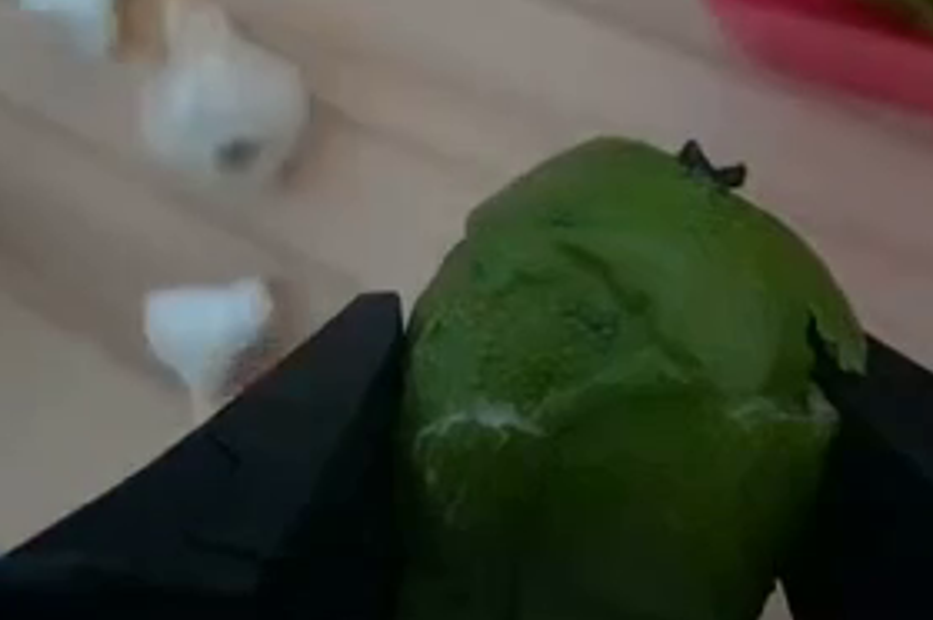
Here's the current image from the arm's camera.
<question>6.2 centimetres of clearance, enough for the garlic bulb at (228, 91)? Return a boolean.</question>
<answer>True</answer>
